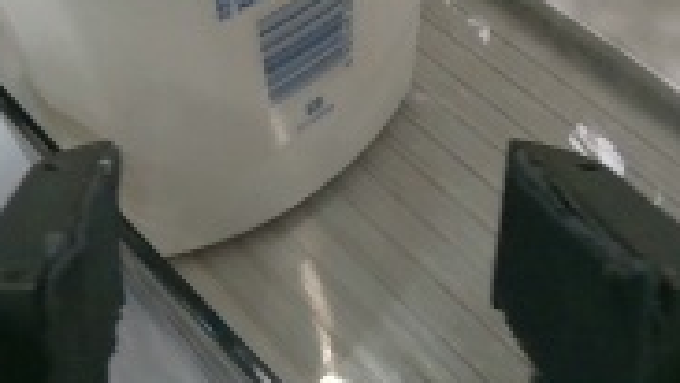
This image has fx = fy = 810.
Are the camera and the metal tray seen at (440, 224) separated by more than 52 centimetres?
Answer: no
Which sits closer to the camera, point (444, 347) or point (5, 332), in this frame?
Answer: point (5, 332)
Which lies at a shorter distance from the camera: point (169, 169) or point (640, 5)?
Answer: point (169, 169)
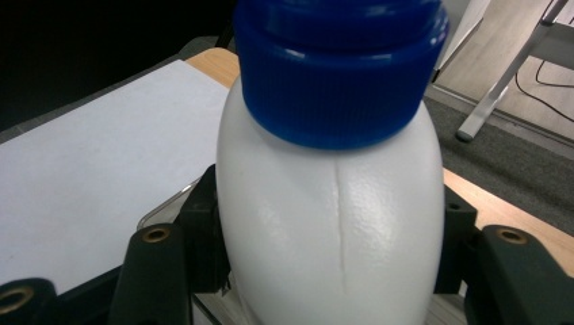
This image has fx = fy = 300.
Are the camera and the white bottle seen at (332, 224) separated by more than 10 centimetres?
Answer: no
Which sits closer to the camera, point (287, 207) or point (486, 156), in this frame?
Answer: point (287, 207)
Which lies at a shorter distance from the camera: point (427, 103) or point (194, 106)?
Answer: point (194, 106)
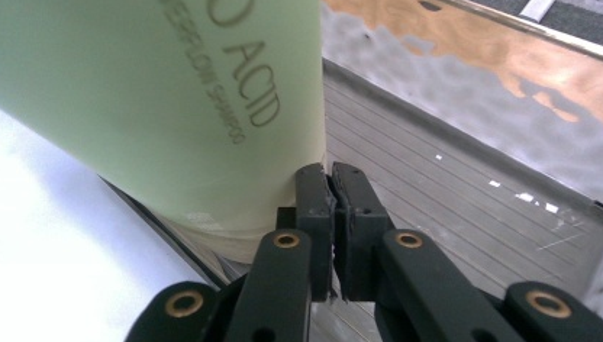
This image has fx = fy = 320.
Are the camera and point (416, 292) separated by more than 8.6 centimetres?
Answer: no
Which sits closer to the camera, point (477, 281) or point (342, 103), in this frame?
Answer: point (477, 281)
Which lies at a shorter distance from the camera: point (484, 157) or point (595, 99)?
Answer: point (595, 99)
